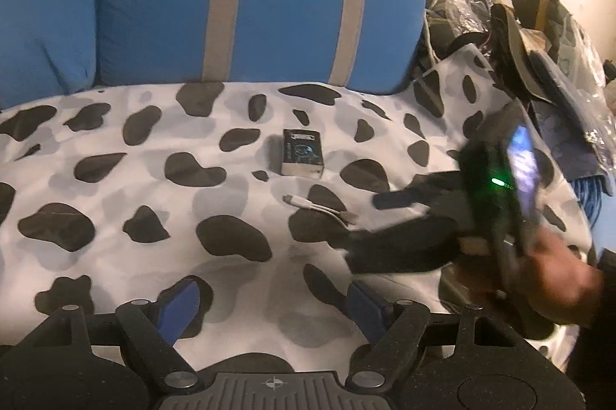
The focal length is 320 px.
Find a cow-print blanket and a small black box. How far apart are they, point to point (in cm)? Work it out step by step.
Cow-print blanket: at (106, 202), depth ≈ 29.9 cm
Small black box: at (302, 153), depth ≈ 38.3 cm
Difference across the image ≈ 21.8 cm
Depth difference = 38.3 - 29.9 = 8.4 cm
Total distance = √(difference across the image² + depth difference²) = √(21.8² + 8.4²) = 23.4 cm
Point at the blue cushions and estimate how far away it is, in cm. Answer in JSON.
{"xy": [233, 5], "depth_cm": 39.8}
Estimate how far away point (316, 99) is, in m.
0.48
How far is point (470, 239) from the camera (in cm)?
17.3
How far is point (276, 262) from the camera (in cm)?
29.7
